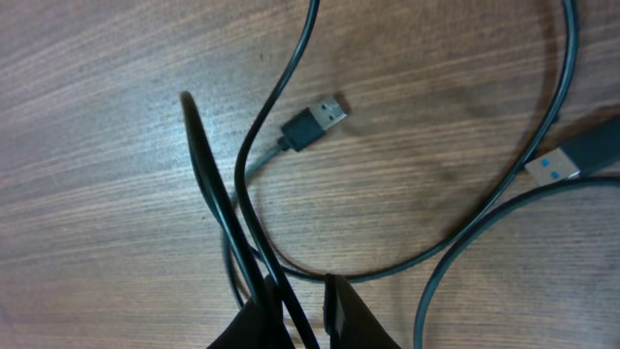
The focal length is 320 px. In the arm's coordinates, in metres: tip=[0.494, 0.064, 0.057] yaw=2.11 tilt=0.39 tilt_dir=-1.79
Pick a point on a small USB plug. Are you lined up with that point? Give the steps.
Small USB plug: pixel (306, 127)
Where the gripper would land: (345, 221)
Gap right in the picture ≈ -0.020 m
Gap up in the picture ≈ 0.047 m
Picture right, in the arm's axes = (cos(yaw), sin(yaw)) = (cos(2.11), sin(2.11)) = (-0.513, 0.858)
Picture up, in the arm's axes = (-sin(yaw), cos(yaw)) = (-0.858, -0.513)
Move = gap right · picture right + gap up · picture up = -0.020 · (-0.513, 0.858) + 0.047 · (-0.858, -0.513) = (-0.030, -0.041) m
Goal = tip + move = (0.494, 0.064) + (-0.030, -0.041) = (0.464, 0.023) m
Distance to move = √((-0.030)² + (-0.041)²) = 0.051 m
Lined up (within 0.02 m)? 0.051 ≥ 0.02, so no
